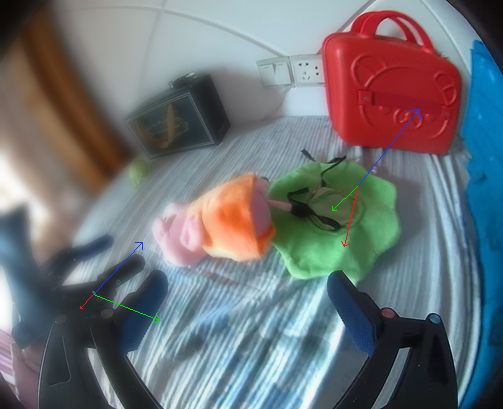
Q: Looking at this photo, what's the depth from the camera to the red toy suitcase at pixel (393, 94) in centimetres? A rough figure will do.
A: 21 centimetres.
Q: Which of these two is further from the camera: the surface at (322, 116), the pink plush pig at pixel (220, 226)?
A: The surface at (322, 116).
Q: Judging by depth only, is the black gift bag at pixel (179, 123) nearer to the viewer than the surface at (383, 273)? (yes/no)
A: No.
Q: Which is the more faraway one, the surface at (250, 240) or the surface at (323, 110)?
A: The surface at (323, 110).
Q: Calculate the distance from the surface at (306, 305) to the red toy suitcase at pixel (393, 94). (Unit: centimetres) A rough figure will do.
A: 36 centimetres.
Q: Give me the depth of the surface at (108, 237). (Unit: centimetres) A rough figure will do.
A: 20 centimetres.
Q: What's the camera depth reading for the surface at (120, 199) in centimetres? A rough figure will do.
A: 50 centimetres.
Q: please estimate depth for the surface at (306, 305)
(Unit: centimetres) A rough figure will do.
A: 21 centimetres.
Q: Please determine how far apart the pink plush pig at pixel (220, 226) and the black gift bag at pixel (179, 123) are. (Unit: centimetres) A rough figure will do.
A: 36 centimetres.
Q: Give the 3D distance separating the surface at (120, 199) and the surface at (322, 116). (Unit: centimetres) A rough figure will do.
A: 63 centimetres.
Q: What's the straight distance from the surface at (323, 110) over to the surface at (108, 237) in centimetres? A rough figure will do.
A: 53 centimetres.
